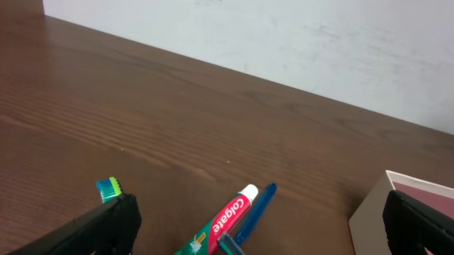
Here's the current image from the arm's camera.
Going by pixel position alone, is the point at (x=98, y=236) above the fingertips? No.
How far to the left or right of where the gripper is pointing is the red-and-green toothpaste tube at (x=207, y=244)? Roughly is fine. Left 4cm.
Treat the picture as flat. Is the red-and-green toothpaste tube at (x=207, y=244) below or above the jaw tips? Below.
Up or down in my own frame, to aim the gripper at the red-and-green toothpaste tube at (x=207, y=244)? Down.
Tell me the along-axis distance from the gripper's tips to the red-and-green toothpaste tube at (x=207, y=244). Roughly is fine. Approximately 9cm.
